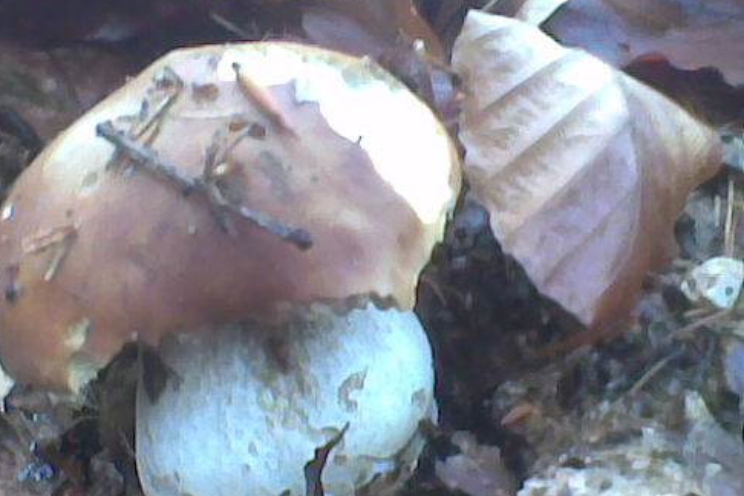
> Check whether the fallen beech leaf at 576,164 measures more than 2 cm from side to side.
Yep
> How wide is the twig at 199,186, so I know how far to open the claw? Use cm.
0.3
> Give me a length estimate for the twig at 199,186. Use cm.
5.1
